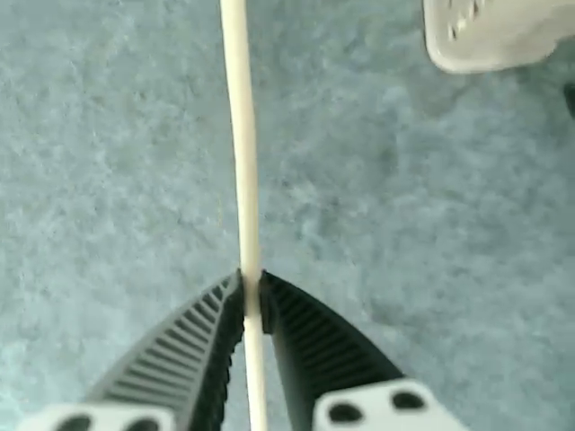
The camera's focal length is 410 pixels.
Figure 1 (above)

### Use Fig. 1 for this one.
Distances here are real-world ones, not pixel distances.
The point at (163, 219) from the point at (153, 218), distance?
about 0.3 inches

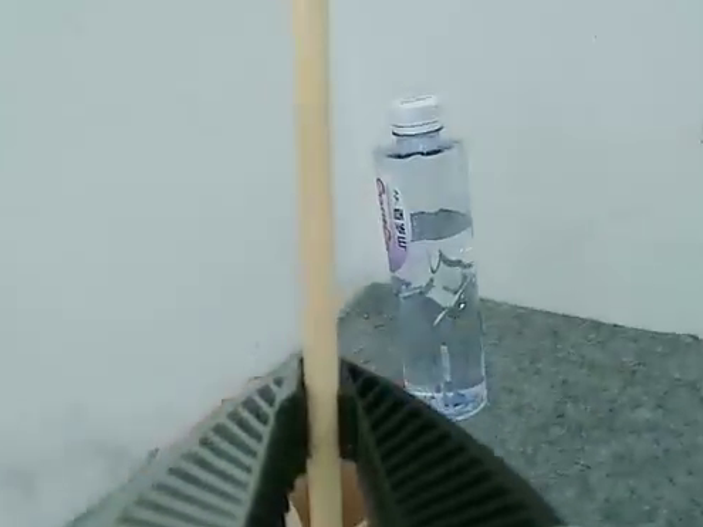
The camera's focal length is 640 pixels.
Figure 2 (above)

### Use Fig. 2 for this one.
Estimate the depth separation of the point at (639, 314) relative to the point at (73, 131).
about 6.0 inches

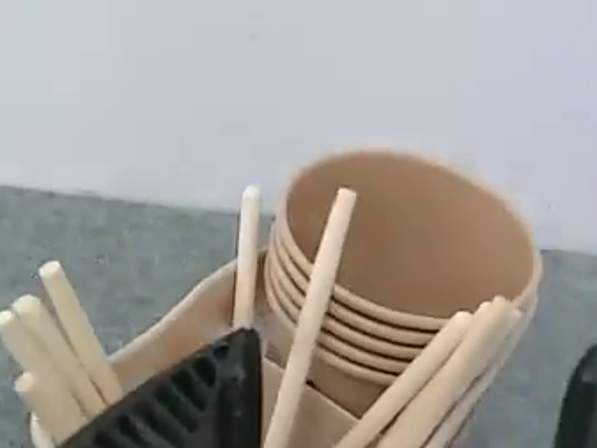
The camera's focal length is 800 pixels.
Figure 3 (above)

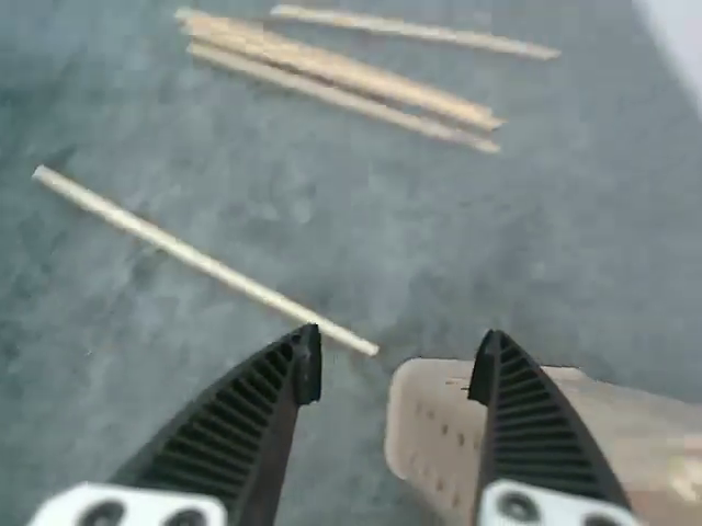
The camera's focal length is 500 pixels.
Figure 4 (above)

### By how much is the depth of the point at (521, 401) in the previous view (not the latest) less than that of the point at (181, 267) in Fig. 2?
4.1 inches

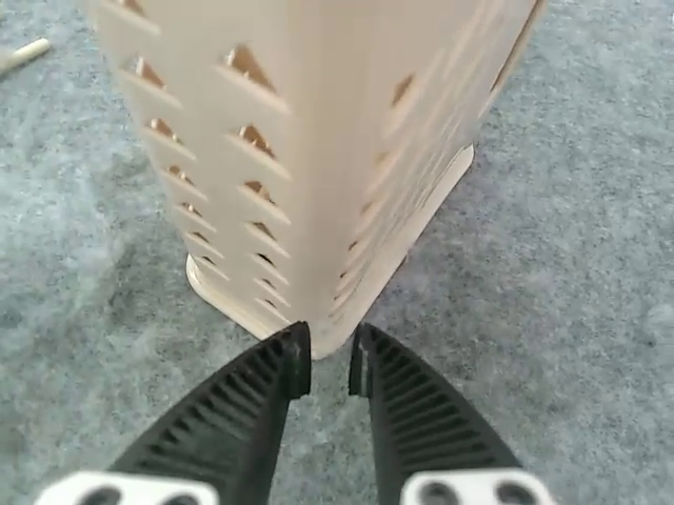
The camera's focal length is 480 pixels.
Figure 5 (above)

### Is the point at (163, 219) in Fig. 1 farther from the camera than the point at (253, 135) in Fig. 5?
yes

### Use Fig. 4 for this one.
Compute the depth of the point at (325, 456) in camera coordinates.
about 10.8 inches

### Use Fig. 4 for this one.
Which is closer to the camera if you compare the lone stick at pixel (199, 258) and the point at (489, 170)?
the lone stick at pixel (199, 258)

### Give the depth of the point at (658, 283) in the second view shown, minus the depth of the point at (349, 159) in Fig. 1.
12.8 inches

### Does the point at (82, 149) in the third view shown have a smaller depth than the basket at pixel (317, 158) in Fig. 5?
no

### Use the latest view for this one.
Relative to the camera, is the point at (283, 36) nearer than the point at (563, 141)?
yes

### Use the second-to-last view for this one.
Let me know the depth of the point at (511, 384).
about 4.2 inches

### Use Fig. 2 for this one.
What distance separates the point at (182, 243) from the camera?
about 20.0 inches

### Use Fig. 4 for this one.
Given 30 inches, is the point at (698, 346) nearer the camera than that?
yes

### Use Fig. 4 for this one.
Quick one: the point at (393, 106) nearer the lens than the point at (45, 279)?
no

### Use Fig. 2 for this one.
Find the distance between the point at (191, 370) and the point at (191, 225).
about 4.9 inches

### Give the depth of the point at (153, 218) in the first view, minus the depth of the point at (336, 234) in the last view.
5.8 inches

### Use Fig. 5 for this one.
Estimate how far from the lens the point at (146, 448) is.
about 3.3 inches

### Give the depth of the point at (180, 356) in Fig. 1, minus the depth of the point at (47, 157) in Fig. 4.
-6.3 inches

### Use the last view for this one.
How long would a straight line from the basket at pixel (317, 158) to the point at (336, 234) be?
about 1.0 inches

